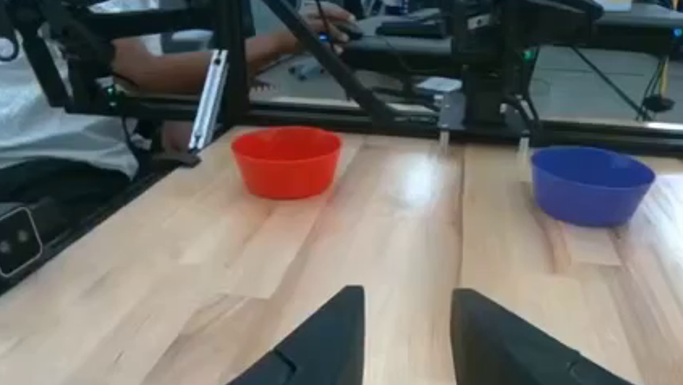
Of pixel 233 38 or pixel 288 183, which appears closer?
pixel 288 183

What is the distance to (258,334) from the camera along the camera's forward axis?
34.8cm

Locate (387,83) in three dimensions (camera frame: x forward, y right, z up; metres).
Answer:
(1.081, 0.096, 0.222)

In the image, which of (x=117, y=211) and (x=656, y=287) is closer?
(x=656, y=287)

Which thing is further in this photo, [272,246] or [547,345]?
[272,246]

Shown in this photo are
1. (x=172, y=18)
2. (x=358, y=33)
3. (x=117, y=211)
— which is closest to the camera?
(x=117, y=211)

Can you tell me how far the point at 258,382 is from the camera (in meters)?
0.06

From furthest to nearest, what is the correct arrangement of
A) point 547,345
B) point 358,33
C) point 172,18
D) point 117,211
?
1. point 358,33
2. point 172,18
3. point 117,211
4. point 547,345

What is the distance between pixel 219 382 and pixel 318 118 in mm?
506

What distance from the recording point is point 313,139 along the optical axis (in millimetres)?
605

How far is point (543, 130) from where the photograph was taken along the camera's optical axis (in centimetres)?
71.3

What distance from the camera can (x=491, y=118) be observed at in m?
0.71

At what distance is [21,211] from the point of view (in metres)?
0.40

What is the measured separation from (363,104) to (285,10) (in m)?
0.16

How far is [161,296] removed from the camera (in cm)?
38.6

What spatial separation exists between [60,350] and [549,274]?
1.164 ft

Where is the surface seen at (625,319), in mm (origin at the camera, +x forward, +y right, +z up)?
(357, 201, -90)

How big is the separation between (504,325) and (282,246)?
379 mm

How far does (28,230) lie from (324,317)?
0.40 metres

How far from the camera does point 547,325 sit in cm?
35.2

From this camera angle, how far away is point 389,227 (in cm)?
48.8

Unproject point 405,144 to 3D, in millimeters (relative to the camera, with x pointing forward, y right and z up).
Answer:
(705, 86, 63)

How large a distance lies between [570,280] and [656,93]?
1.00 m
